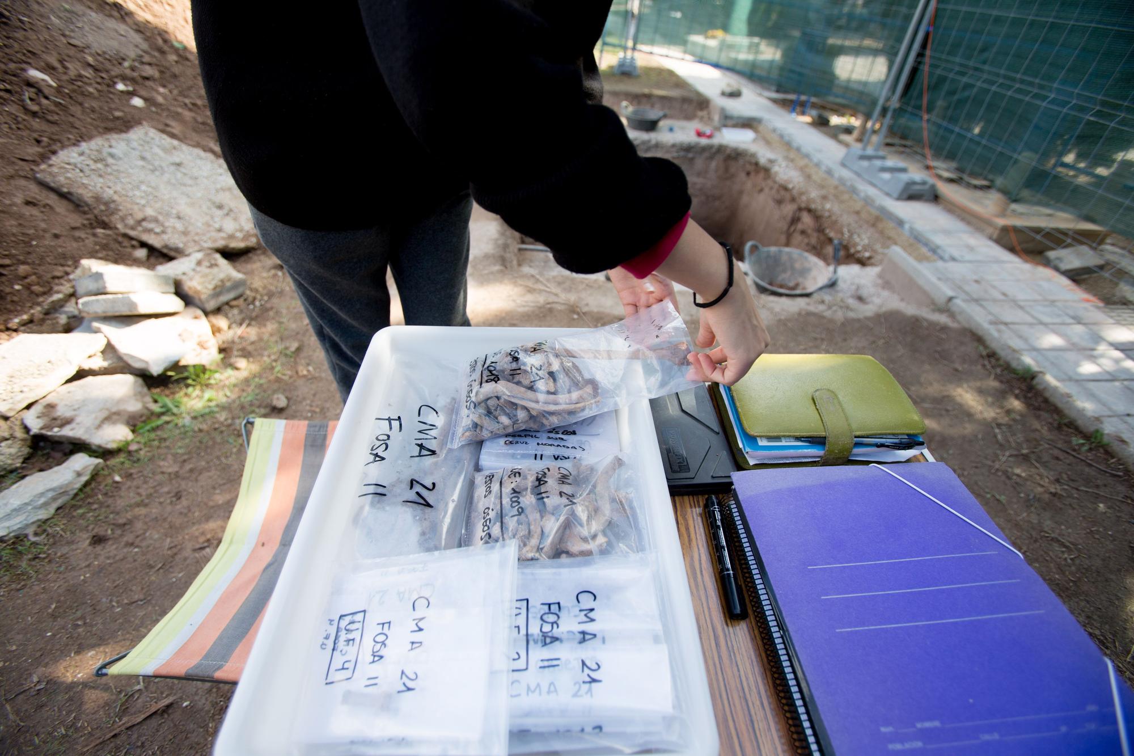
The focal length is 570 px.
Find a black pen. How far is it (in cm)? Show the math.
Pixel: (723, 561)
Endpoints: (709, 496), (737, 619)
Apparent size = √((737 − 709)² + (619 − 496)²) = 126 px
Actual size ≈ 11.6 cm
Depth = focal length × actual size / apparent size = 570 × 11.6 / 126 = 52.5 cm
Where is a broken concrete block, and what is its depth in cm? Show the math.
Pixel: (155, 192)
Endpoints: (53, 156), (255, 233)
Apparent size = √((255 − 53)² + (233 − 156)²) = 216 px
Actual size ≈ 56.1 cm
Depth = focal length × actual size / apparent size = 570 × 56.1 / 216 = 148.0 cm
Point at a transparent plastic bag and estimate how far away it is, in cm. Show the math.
Pixel: (574, 376)
Endpoints: (458, 412), (687, 340)
Apparent size = √((687 − 458)² + (412 − 340)²) = 240 px
Actual size ≈ 24.5 cm
Depth = focal length × actual size / apparent size = 570 × 24.5 / 240 = 58.2 cm
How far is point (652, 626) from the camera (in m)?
0.416
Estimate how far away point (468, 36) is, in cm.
36.1
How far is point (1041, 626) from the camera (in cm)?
44.9
